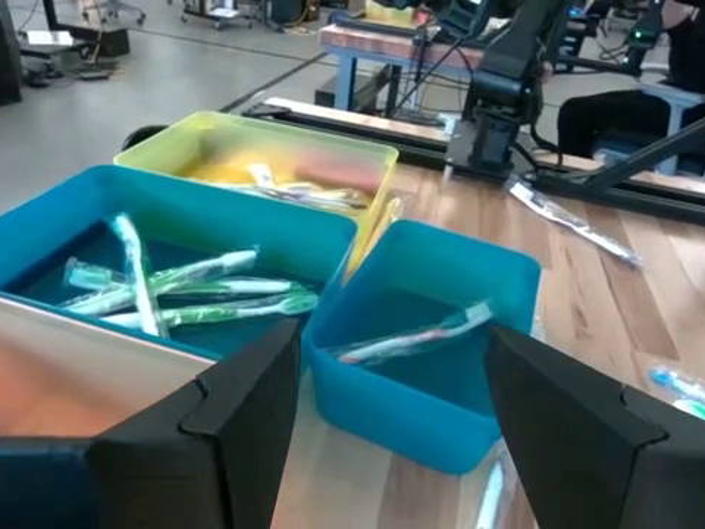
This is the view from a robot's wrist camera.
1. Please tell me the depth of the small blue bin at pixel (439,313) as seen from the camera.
41.4 cm
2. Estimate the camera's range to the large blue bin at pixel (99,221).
44.5 cm
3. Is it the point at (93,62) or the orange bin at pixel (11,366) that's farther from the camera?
The point at (93,62)
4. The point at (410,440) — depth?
28.6 cm
